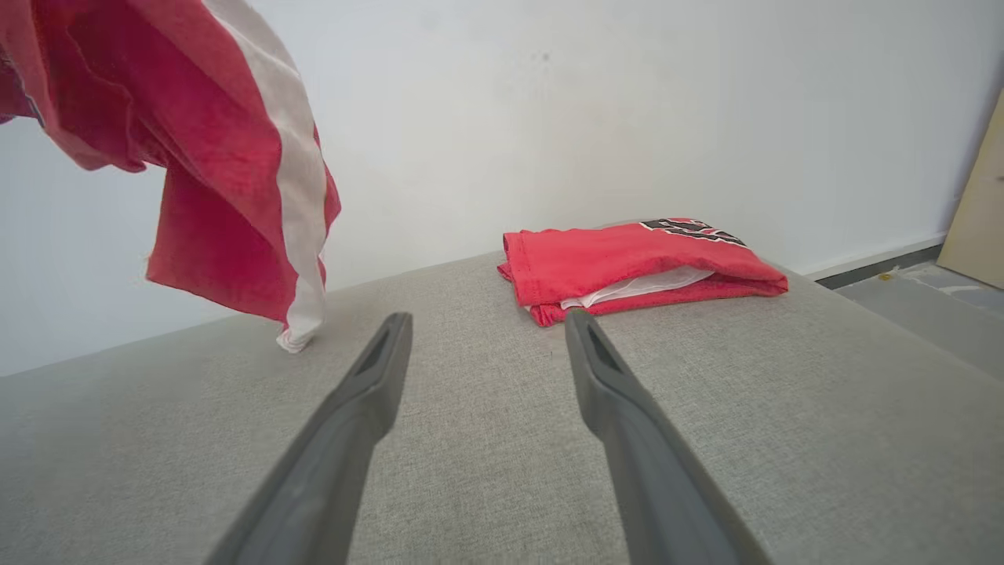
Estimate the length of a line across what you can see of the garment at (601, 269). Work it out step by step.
Actual size ≈ 20.3 cm
Endpoints: (511, 281), (749, 250)
Size in pixels = √((749 − 511)² + (281 − 250)²) = 240 px
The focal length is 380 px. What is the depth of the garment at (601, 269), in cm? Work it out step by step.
Depth = focal length × actual size / size in pixels = 380 × 20.3 / 240 = 32.1 cm
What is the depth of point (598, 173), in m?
0.604
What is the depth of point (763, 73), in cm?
57.5
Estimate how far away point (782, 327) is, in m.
0.263
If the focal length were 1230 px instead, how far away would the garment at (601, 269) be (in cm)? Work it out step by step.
Depth = focal length × actual size / size in pixels = 1230 × 20.3 / 240 = 104.0 cm
